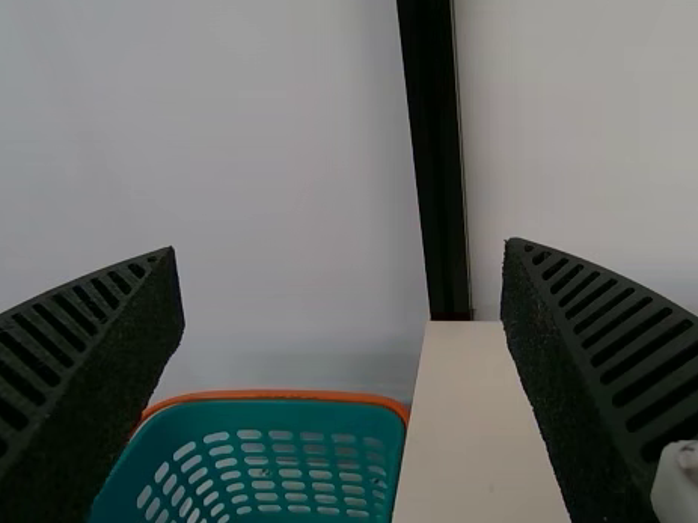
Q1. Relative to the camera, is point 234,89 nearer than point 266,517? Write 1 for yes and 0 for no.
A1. 1

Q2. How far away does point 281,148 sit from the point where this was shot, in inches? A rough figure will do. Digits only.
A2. 23

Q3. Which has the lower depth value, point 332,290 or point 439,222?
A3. point 439,222

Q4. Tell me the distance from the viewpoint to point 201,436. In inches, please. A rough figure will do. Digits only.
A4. 24

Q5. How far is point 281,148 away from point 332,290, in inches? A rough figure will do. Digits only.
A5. 7

